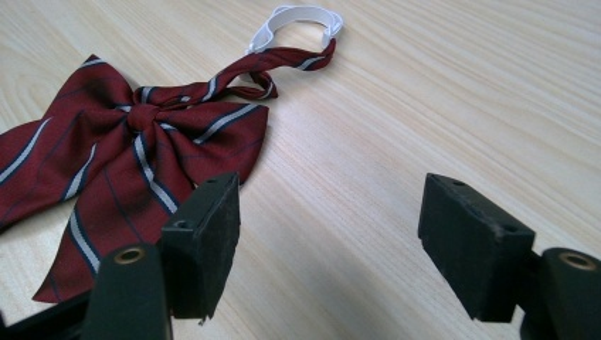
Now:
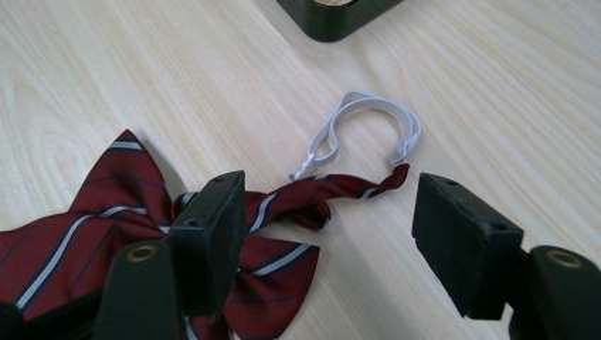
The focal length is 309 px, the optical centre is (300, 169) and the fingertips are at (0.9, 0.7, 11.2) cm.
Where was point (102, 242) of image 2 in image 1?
[69, 128]
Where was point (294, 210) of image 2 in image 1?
[240, 77]
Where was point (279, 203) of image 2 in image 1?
[227, 73]
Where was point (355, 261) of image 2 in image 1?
[304, 123]
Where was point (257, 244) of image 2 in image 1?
[207, 107]
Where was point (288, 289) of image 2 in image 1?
[242, 139]
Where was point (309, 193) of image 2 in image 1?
[252, 61]
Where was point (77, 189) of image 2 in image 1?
[47, 106]
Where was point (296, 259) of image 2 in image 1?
[247, 114]
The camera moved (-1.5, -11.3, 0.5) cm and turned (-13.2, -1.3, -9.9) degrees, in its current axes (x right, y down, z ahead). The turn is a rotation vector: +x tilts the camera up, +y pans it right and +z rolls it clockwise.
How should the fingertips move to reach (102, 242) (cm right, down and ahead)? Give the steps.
In image 1: (69, 128)
Lens distortion: small
With the camera's turn undone = (69, 128) rotated by (13.2, 1.3, 9.9) degrees = (80, 11)
Parallax in y = 11 − 242 = -231 px
Pixels from centre = 11 − 169 = -158 px
Depth = (focal length × move down − pixels from centre × move ahead) / parallax = (309 × (-11.3) − (-158) × 0.5) / (-231) = (-3491.7 − (-79)) / (-231) = -3412.7 / (-231) = 14.8 cm
Right of the camera = (x − centre x) × depth / focal length = (102 − 300) × 14.8 / 309 = -9.5 cm
Down from the camera = (y − centre y) × depth / focal length = (242 − 169) × 14.8 / 309 = 3.5 cm
From the fingertips = (right, down, depth) − fingertips = (-9.5, 3.5, 14.8) − (0.9, 0.7, 11.2) = (-10.4, 2.8, 3.6) cm
Would the fingertips close on that exact spot? no
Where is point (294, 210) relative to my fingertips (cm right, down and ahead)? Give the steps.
In image 1: (240, 77)
Lens distortion: small
With the camera's turn undone = (240, 77) rotated by (13.2, 1.3, 9.9) degrees = (266, -17)
Parallax in y = -17 − 210 = -227 px
Pixels from centre = -17 − 169 = -186 px
Depth = (focal length × move down − pixels from centre × move ahead) / parallax = (309 × (-11.3) − (-186) × 0.5) / (-227) = (-3491.7 − (-93)) / (-227) = -3398.7 / (-227) = 15.0 cm
Right of the camera = (x − centre x) × depth / focal length = (294 − 300) × 15.0 / 309 = -0.3 cm
Down from the camera = (y − centre y) × depth / focal length = (210 − 169) × 15.0 / 309 = 2.0 cm
From the fingertips = (right, down, depth) − fingertips = (-0.3, 2.0, 15.0) − (0.9, 0.7, 11.2) = (-1.2, 1.3, 3.8) cm
Would the fingertips close on that exact spot? no
